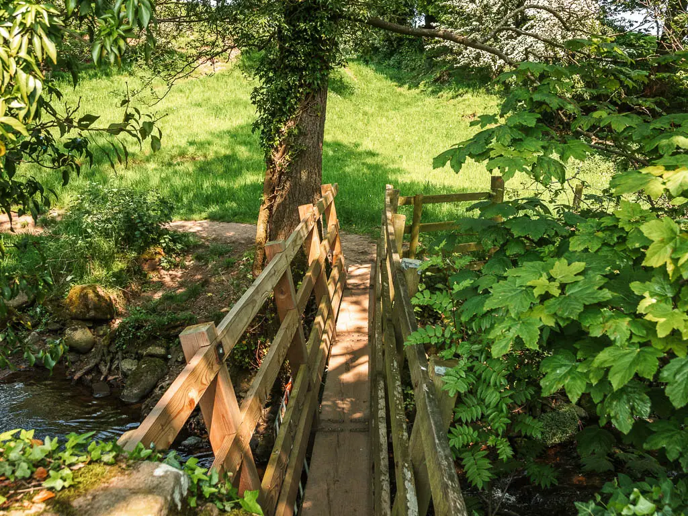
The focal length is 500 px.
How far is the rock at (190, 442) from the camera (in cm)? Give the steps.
Opposite edges: (179, 444), (205, 442)
True span ≈ 32.2 cm
Span in the image = sqrt((205 - 179)^2 + (444 - 442)^2) = 26 px
Distance from the camera = focal length * true span / span in the image = 500 * 32.2 / 26 = 619.2 cm
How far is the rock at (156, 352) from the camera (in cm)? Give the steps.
Opposite edges: (142, 351), (167, 354)
True span ≈ 38.2 cm
Span in the image = sqrt((167 - 142)^2 + (354 - 351)^2) = 25 px
Distance from the camera = focal length * true span / span in the image = 500 * 38.2 / 25 = 764.0 cm
